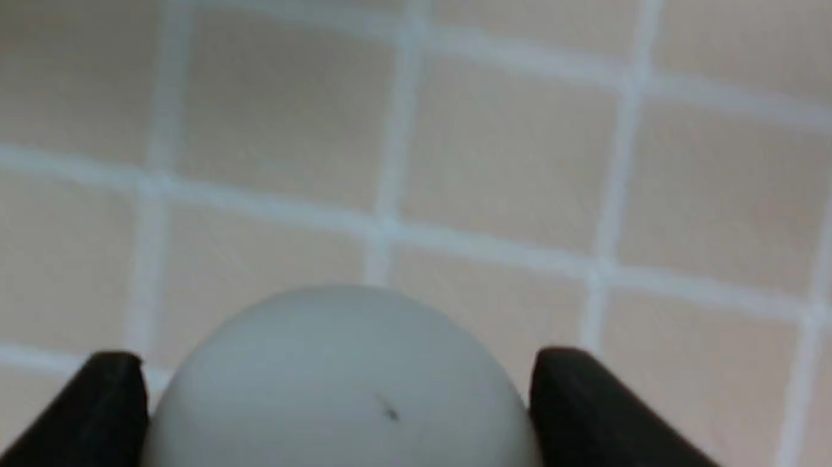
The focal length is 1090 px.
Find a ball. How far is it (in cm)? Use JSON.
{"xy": [342, 453], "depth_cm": 9.0}
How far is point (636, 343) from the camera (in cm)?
23.6
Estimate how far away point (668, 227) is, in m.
0.23
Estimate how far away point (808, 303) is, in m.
0.24
